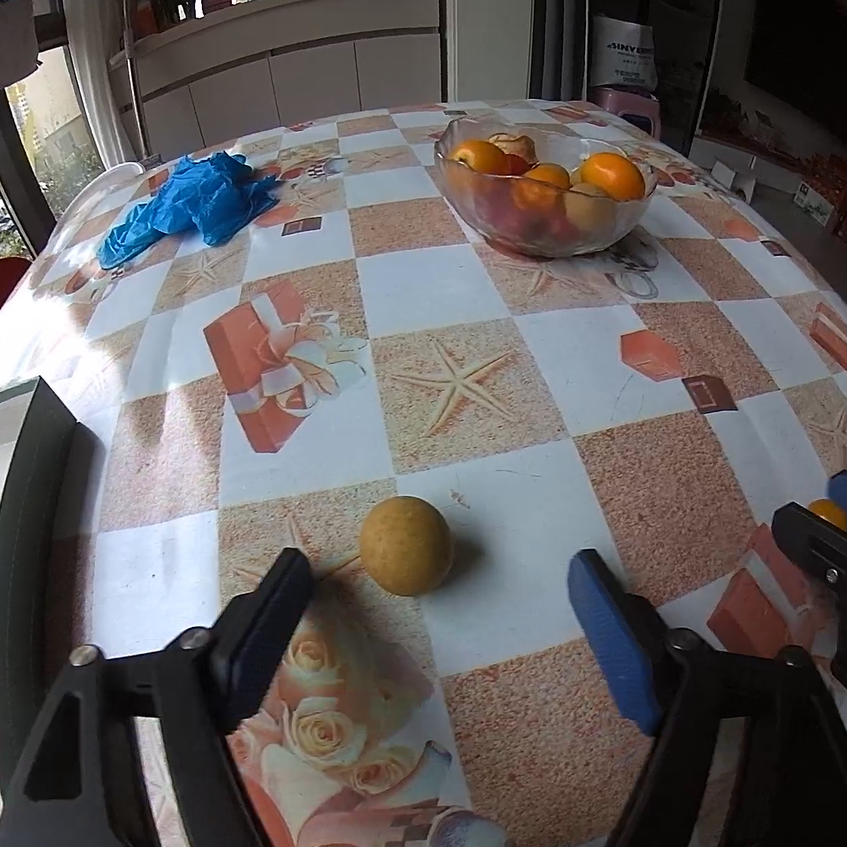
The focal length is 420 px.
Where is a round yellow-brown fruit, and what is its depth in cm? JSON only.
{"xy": [404, 532], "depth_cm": 10.3}
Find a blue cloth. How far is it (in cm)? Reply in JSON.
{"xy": [215, 195], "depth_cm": 21.9}
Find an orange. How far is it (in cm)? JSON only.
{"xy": [608, 170], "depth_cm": 17.1}
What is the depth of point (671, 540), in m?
0.122
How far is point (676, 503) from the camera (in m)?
0.130
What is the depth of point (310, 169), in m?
0.287
